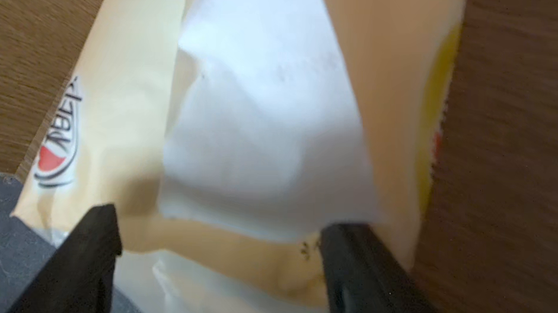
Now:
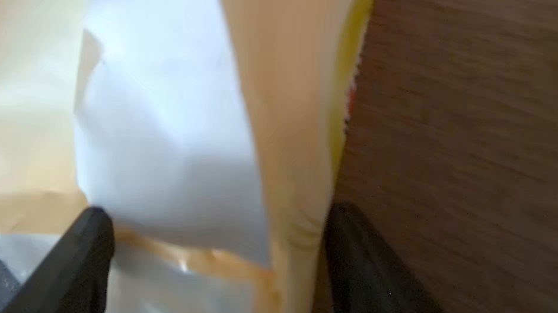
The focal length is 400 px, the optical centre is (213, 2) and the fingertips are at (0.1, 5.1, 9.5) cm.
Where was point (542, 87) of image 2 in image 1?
out of view
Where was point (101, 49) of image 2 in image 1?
[197, 63]
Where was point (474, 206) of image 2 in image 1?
out of view
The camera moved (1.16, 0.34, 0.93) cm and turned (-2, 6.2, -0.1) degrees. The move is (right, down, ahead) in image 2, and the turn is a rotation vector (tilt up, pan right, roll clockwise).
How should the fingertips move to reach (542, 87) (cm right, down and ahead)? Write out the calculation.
Same point in image 1: out of view, so can't triangulate
Depth by eye: about 10.5 cm
Right of the camera = (x - centre x) * depth / focal length = (542 - 213) * 10.5 / 400 = 8.6 cm
Down from the camera = (y - centre y) * depth / focal length = (87 - 2) * 10.5 / 400 = 2.2 cm
From the fingertips = (right, down, depth) - fingertips = (8.6, 2.2, 10.5) - (0.1, 5.1, 9.5) = (8.5, -2.9, 1.0) cm
If I closed now, would that point be between the fingertips? no
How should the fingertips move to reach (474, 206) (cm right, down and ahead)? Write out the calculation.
Same point in image 1: out of view, so can't triangulate
Depth by eye: about 10.0 cm
Right of the camera: about 6.5 cm
Down from the camera: about 4.8 cm
From the fingertips = (right, down, depth) - fingertips = (6.5, 4.8, 10.0) - (0.1, 5.1, 9.5) = (6.4, -0.3, 0.5) cm
If I closed now, would that point be between the fingertips? no
